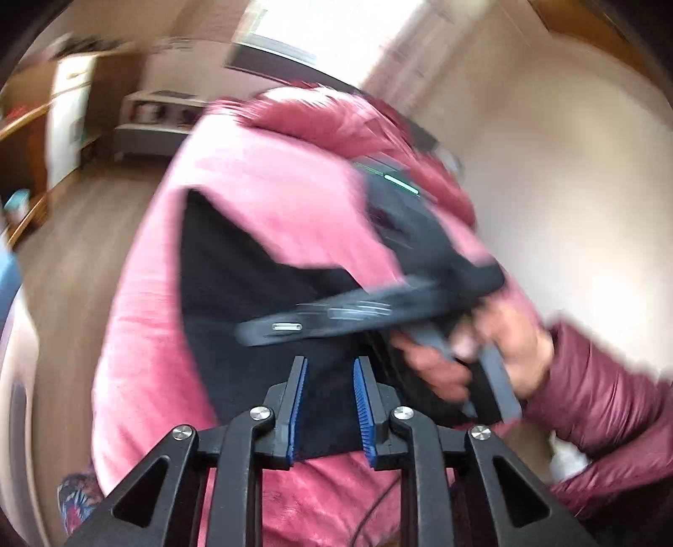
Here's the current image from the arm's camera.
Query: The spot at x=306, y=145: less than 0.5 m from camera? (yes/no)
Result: No.
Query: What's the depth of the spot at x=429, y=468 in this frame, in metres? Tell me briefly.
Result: In camera coordinates, the spot at x=429, y=468 has a depth of 0.05 m.
